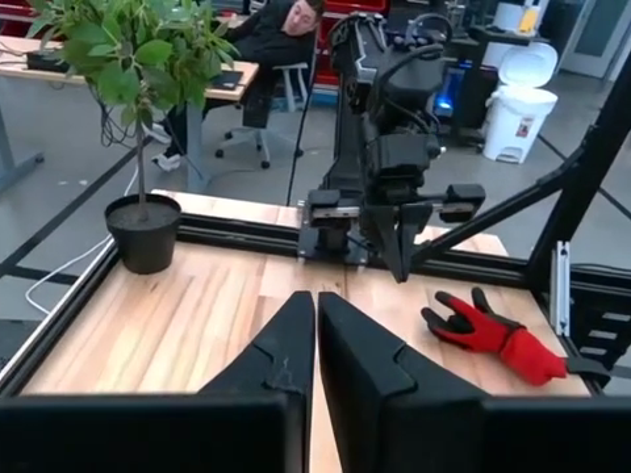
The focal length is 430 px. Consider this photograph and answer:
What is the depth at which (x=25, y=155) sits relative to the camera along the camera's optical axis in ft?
9.156

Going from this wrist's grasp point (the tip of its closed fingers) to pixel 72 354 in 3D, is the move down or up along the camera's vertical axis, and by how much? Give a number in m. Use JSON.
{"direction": "down", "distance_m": 0.134}

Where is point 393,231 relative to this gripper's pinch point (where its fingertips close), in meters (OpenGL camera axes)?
(0.078, 0.025, -0.334)

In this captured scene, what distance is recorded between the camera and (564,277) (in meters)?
0.730

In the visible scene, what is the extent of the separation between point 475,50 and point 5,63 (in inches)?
135.22

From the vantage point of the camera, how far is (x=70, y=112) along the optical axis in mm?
3572

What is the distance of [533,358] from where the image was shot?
0.585 metres

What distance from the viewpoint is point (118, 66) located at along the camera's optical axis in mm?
480

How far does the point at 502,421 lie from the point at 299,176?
3132 millimetres

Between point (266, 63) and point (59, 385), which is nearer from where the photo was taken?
point (59, 385)

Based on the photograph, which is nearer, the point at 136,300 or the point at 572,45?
the point at 136,300

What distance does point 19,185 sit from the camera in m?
2.454

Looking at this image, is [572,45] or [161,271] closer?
[161,271]

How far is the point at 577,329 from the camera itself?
813 millimetres

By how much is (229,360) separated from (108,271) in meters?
0.271

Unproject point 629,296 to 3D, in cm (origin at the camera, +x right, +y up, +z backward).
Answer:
(54.5, -10.5, -78.8)

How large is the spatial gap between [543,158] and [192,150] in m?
3.268

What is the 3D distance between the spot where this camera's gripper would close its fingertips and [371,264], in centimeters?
68.0

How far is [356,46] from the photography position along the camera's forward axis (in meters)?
0.607

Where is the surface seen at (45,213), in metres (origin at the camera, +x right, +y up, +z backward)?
(-1.517, 0.130, -2.250)

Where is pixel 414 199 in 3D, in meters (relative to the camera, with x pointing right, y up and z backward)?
(0.101, 0.039, -0.453)

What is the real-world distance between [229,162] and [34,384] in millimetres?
2810

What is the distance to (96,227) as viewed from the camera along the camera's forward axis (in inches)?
86.90

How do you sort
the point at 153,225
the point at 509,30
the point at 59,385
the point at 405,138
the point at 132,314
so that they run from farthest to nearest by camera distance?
1. the point at 509,30
2. the point at 153,225
3. the point at 132,314
4. the point at 59,385
5. the point at 405,138

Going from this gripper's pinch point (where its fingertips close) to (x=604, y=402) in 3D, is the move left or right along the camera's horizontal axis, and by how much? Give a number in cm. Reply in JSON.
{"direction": "right", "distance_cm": 2.4}

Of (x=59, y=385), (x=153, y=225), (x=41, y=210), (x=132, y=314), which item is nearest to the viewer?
(x=59, y=385)

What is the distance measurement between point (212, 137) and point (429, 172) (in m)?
1.802
